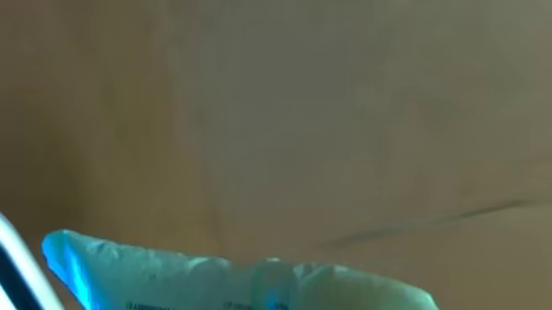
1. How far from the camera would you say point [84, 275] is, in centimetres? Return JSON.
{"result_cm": 10.5}
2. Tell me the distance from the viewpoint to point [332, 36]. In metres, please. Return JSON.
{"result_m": 0.204}
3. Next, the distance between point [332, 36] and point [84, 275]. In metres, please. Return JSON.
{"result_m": 0.132}
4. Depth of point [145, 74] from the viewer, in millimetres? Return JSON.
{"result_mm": 218}
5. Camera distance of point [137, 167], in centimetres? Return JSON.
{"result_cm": 23.6}
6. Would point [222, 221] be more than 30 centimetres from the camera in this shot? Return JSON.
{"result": false}
